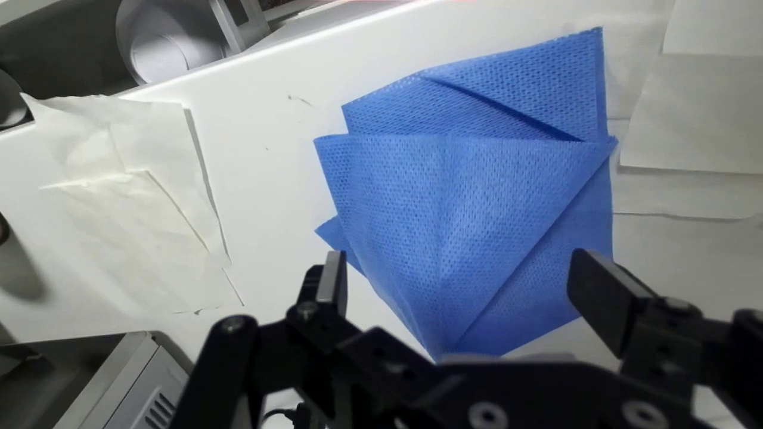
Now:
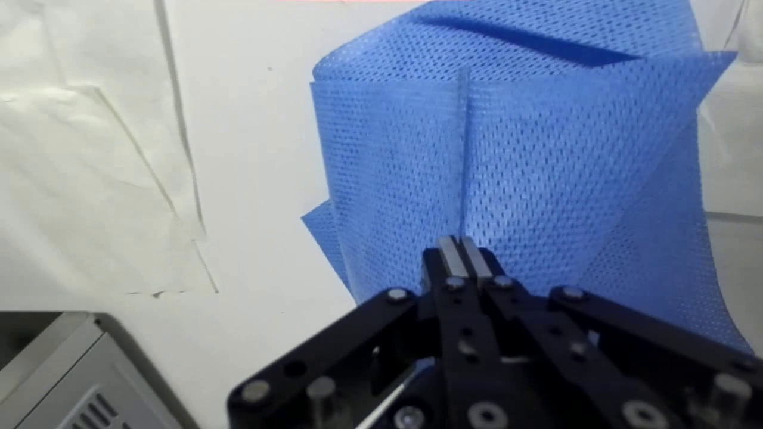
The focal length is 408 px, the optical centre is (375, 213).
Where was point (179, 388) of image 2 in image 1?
hidden
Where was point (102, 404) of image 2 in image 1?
[164, 401]
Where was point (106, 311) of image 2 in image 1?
[158, 329]
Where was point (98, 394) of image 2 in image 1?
[160, 393]
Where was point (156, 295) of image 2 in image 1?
[196, 313]
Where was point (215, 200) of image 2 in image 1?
[236, 239]
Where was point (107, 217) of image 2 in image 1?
[157, 258]
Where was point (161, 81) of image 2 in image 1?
[192, 164]
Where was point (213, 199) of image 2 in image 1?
[235, 239]
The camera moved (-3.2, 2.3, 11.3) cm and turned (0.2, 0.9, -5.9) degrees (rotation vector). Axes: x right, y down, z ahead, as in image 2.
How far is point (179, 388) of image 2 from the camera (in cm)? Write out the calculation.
Same point in image 1: hidden, so can't triangulate
Depth by eye ~ 49.1 cm
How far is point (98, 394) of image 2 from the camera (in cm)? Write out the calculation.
Same point in image 1: (160, 393)
Lens distortion: small
Corrected for the turn = (160, 393) rotated by (-0.2, -0.9, 5.9) degrees = (134, 373)
Shift in x = 134 - 98 = 36 px
Pixels from centre = 134 - 375 = -241 px
Depth = (focal length * move right - pixels from centre * move ahead) / shift = (408 * (-3.2) - (-241) * 11.3) / 36 = (-1305.6 - (-2723.3)) / 36 = 1417.7 / 36 = 39.4 cm
